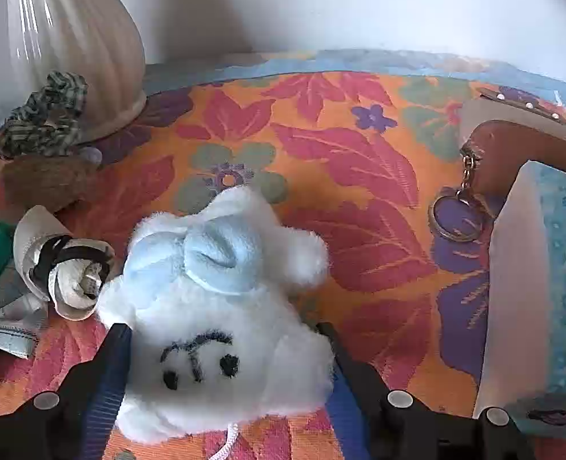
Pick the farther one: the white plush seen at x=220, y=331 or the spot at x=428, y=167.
The spot at x=428, y=167, I'd say.

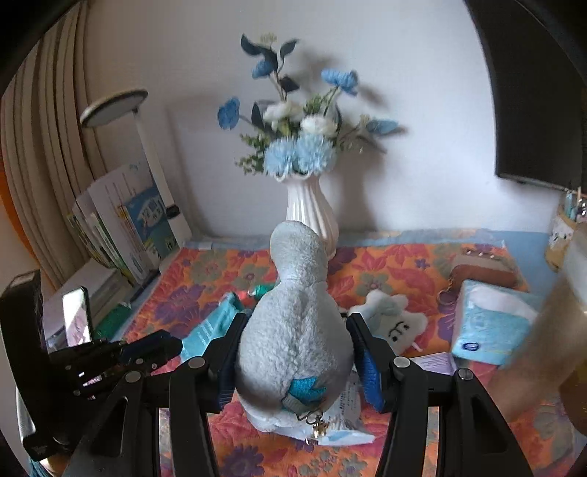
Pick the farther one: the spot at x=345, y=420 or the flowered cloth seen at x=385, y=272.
The flowered cloth seen at x=385, y=272, I'd say.

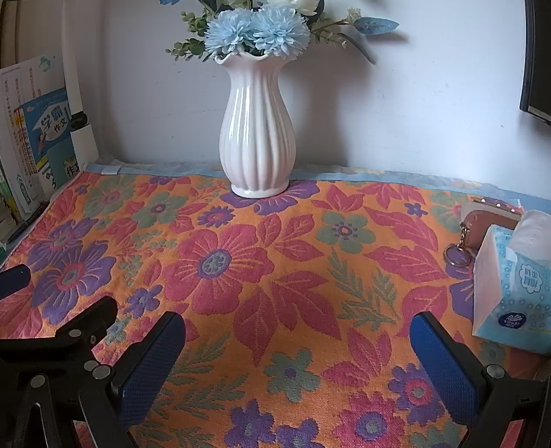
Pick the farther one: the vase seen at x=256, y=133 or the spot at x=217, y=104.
The spot at x=217, y=104, I'd say.

